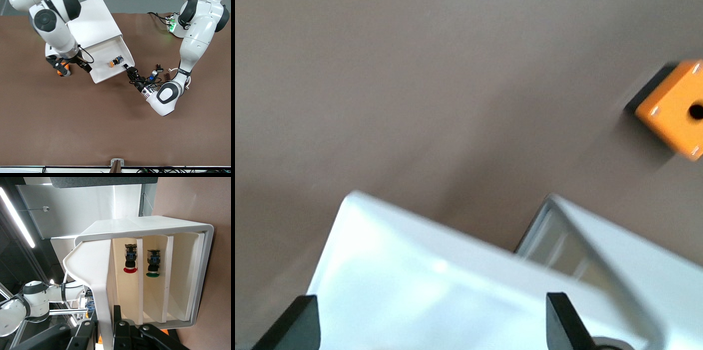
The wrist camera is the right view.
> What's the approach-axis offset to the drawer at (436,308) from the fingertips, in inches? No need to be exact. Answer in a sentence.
Moving straight along its axis, the tool tip reaches the level of the drawer at (436,308) after 4 inches.
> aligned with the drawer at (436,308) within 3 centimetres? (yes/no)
No.
